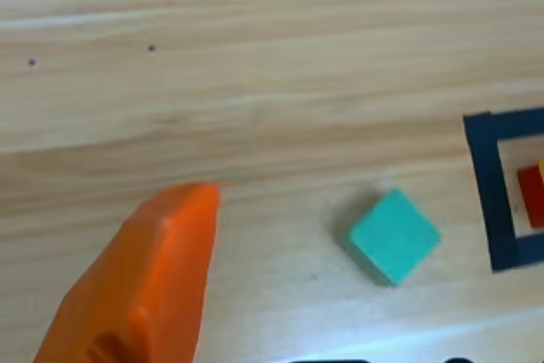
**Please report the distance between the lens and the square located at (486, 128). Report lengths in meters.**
0.448 meters

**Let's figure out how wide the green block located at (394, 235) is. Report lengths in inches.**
1.6 inches

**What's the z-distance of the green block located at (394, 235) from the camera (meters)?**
0.379 meters

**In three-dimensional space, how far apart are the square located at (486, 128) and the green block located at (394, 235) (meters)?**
0.112 meters

